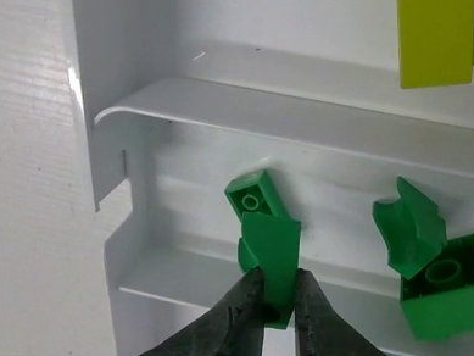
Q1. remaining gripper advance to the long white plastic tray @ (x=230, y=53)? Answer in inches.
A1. 2.8

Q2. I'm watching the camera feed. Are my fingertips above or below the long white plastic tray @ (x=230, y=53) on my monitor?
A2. below

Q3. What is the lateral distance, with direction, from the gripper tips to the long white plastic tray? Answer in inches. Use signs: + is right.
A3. -0.7

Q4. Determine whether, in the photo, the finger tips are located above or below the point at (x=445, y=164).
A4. below

